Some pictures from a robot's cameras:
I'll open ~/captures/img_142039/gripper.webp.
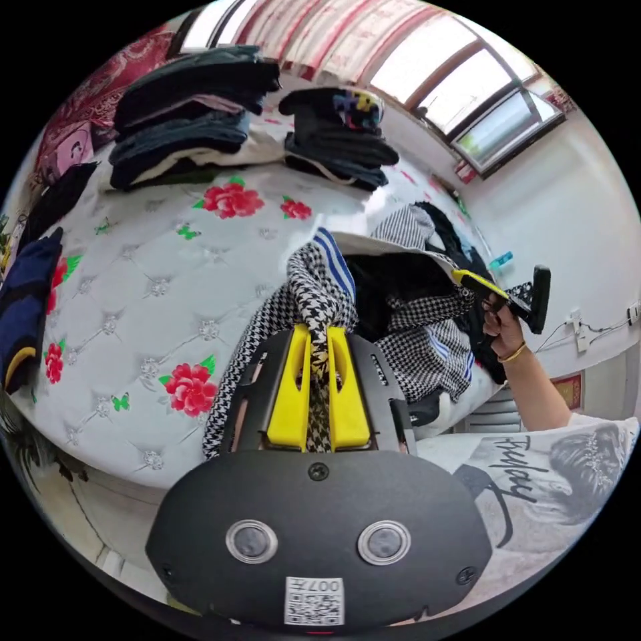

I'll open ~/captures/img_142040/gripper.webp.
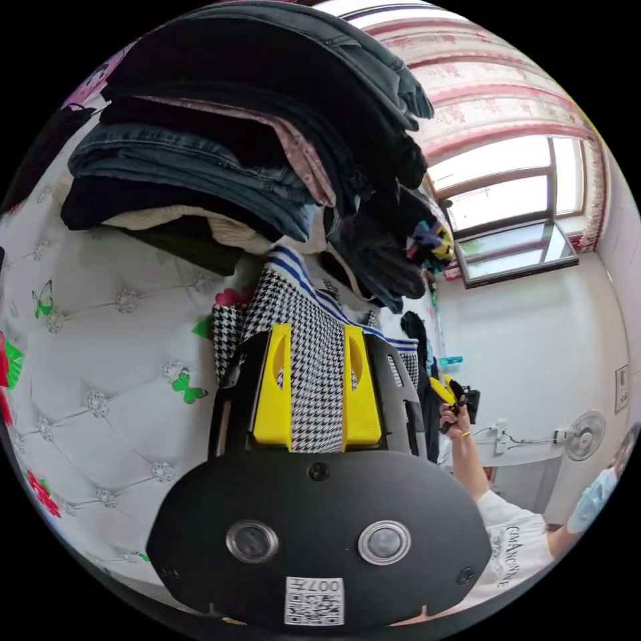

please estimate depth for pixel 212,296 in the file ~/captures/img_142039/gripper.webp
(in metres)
0.296 m
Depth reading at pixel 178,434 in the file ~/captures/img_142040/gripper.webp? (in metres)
0.195 m
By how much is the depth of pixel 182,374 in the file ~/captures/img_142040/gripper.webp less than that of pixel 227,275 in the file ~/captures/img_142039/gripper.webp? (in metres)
0.089 m
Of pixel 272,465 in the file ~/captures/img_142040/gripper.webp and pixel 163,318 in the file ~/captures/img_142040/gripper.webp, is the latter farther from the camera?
yep
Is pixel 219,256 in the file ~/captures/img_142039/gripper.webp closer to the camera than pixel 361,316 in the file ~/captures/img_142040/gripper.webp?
yep
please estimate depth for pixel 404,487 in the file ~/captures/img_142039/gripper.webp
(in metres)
0.041 m
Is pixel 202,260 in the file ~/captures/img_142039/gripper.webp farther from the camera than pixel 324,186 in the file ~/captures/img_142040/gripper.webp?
yep
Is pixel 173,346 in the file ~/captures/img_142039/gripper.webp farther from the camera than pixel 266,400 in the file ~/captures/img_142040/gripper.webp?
yep
